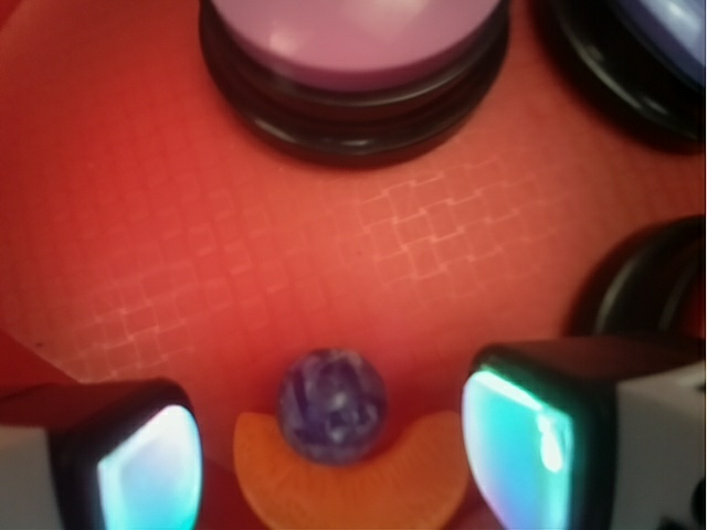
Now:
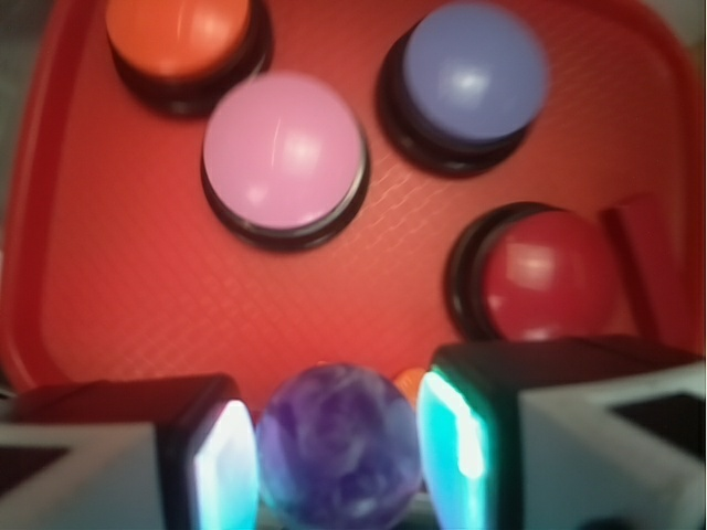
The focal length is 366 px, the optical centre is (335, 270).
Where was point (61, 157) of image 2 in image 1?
out of view
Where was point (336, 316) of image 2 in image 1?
[349, 306]
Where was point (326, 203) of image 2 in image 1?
[413, 45]
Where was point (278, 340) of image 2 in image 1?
[228, 312]
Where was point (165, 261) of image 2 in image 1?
[100, 112]
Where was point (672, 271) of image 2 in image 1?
out of view
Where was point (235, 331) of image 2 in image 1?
[161, 268]
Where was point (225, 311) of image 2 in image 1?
[158, 228]
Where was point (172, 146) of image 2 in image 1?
out of view
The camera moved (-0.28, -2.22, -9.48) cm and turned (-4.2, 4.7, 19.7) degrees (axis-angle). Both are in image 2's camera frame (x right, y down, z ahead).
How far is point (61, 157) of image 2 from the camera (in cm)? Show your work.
Same point in image 1: out of view, so can't triangulate
Depth by eye ≈ 18.5 cm
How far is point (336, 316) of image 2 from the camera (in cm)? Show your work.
Same point in image 1: (349, 306)
Lens distortion: small
With the camera's turn undone = (349, 306) rotated by (4.2, -4.7, -19.7) degrees = (326, 278)
Parallax in y = 278 − 316 = -38 px
Pixels from centre = 278 − 270 = 8 px
Depth = (focal length × move down − pixels from centre × move ahead) ÷ parallax = (366 × (-2.22) − 8 × (-9.48)) ÷ (-38) = (-812.52 − (-75.84)) ÷ (-38) = -736.68 ÷ (-38) = 19.4 cm
